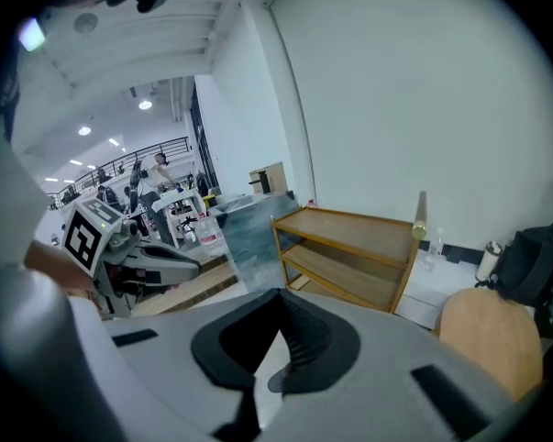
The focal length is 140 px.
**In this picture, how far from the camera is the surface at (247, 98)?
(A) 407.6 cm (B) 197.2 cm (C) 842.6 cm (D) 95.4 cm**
D

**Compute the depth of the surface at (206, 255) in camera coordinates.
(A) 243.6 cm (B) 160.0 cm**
B

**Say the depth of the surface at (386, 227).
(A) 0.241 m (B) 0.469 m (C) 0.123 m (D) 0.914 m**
B

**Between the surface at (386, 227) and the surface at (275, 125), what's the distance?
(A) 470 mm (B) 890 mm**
B

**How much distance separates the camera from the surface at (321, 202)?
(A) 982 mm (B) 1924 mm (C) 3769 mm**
A

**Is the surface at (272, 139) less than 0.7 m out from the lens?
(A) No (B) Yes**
A

